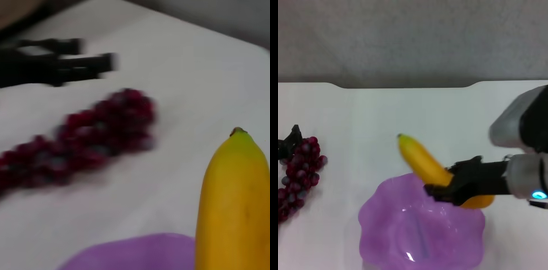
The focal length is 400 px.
Distance to the spot at pixel x=212, y=75 exceeds distance to the grapes at x=59, y=151 by how much?

about 14.4cm

Let me know the depth of the spot at pixel x=268, y=129.

about 47.3cm

What's the camera depth reading for the spot at pixel x=252, y=93?

about 53.0cm

what's the real distance the grapes at x=59, y=151 to the spot at pixel x=212, y=75

about 26.1cm

If I'm looking through this camera, how far away is the spot at pixel x=76, y=195?

about 43.2cm

